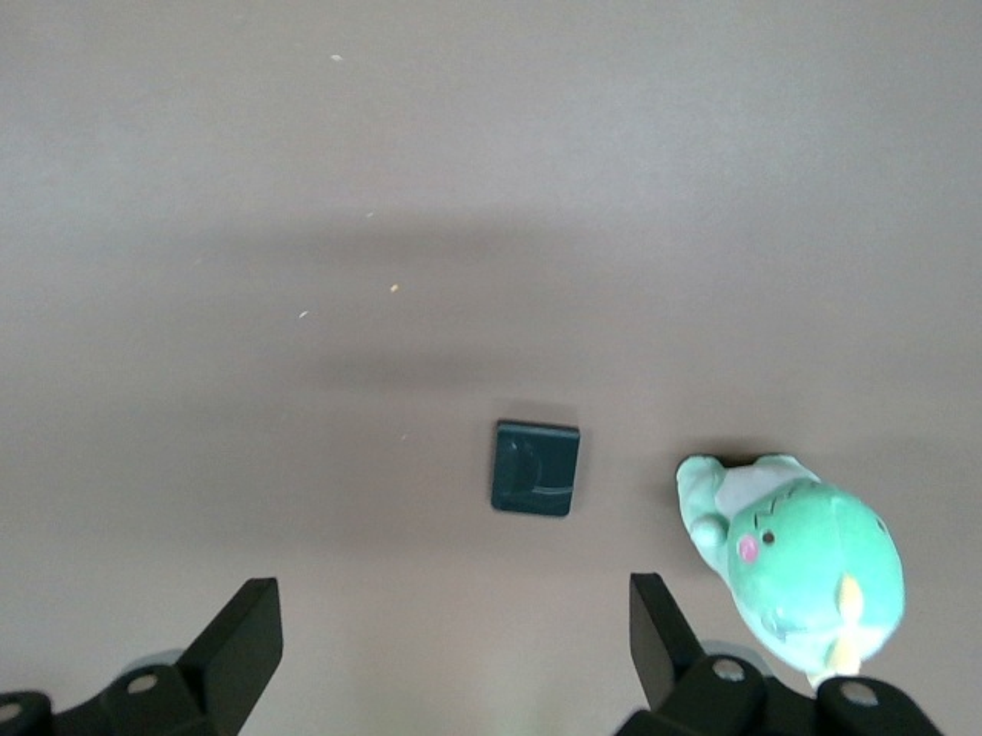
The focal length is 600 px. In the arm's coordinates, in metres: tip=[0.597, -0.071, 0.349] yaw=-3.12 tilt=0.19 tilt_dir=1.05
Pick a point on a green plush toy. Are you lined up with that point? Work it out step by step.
Green plush toy: at (798, 560)
Spot straight below the gripper: (517, 328)
Gap right in the picture: about 0.178 m
Gap up in the picture: about -0.109 m
Picture right, in the arm's axes = (cos(yaw), sin(yaw)) = (cos(-3.12), sin(-3.12)) = (-1.000, -0.022)
Picture up, in the arm's axes = (-sin(yaw), cos(yaw)) = (0.022, -1.000)
Move = gap right * picture right + gap up * picture up = 0.178 * (-1.000, -0.022) + (-0.109) * (0.022, -1.000) = (-0.180, 0.105) m
Target = tip + move = (0.597, -0.071) + (-0.180, 0.105) = (0.417, 0.034) m
Distance to move = sqrt((-0.180)^2 + 0.105^2) = 0.208 m
Lined up (within 0.02 m)? 0.208 >= 0.02, so no
